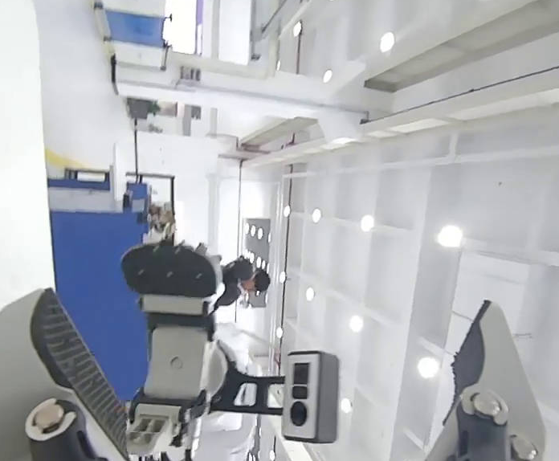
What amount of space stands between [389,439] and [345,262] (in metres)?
4.117

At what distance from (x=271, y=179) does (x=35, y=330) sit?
31.286ft

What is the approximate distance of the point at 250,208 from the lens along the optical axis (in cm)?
947.7

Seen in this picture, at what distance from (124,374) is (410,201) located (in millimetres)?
7872

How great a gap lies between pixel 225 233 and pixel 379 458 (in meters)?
6.354

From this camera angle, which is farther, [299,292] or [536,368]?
[299,292]

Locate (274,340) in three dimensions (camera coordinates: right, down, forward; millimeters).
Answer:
(-135, 2825, 9621)

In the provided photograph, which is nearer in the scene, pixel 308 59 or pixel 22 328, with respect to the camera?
pixel 22 328

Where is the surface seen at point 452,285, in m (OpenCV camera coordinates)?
(3.835, 1.192, 8.272)

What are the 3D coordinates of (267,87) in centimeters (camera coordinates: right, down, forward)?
(-21.7, -271.6, 788.2)

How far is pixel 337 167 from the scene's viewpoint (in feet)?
30.703

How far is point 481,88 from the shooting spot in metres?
6.049

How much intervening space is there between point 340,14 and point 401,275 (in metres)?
5.526

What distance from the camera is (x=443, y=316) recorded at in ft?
27.007

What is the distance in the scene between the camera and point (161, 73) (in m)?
7.532

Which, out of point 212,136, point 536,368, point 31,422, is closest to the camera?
point 31,422

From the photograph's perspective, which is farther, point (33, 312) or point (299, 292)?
point (299, 292)

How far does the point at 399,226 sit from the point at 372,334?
8.143ft

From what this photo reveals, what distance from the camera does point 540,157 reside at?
6806mm

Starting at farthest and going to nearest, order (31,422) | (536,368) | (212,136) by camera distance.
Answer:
1. (212,136)
2. (536,368)
3. (31,422)

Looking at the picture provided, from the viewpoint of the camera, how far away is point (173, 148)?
9039 mm

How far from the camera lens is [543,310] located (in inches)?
269.97

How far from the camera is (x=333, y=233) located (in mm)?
9173
